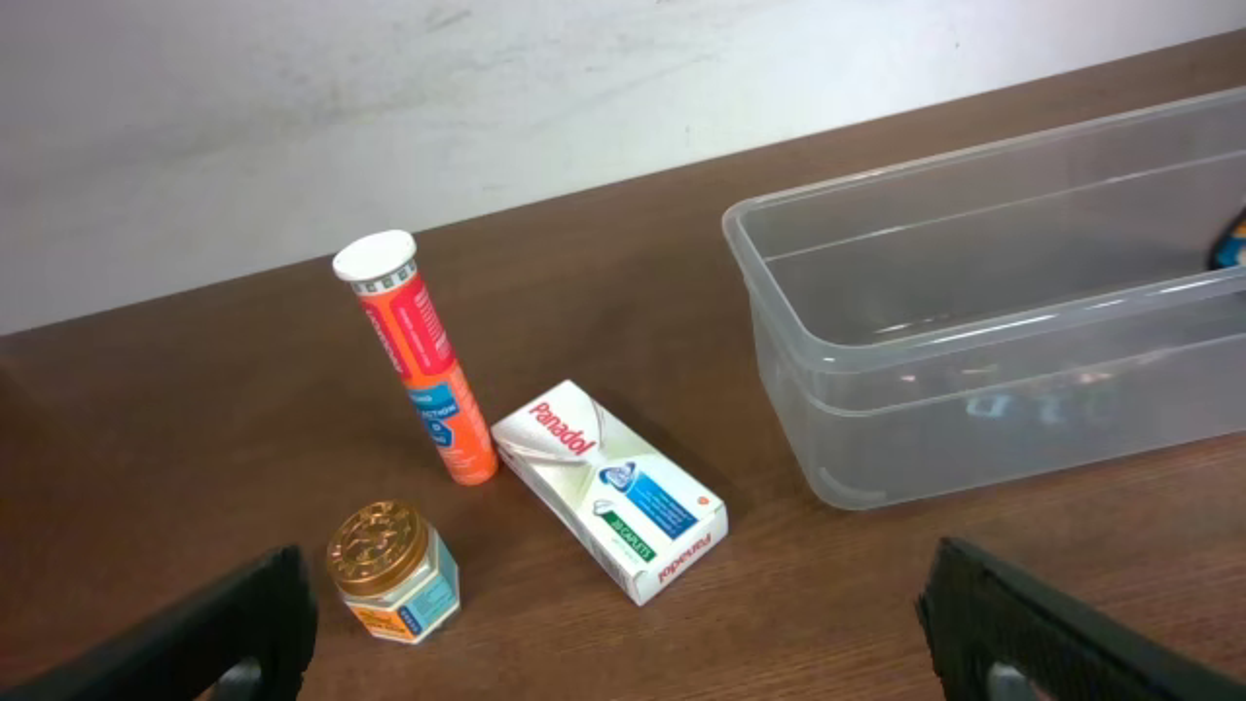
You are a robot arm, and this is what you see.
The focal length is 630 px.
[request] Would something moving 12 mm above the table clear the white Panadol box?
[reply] No
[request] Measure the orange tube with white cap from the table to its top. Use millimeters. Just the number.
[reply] 134
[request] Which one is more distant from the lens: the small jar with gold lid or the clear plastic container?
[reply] clear plastic container
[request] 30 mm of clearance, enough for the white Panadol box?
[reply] No
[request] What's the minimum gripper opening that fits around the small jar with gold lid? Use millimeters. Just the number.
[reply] 57
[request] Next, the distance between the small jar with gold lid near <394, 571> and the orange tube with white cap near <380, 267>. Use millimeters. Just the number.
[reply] 119
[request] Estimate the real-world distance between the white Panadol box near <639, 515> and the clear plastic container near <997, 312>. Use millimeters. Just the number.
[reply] 241
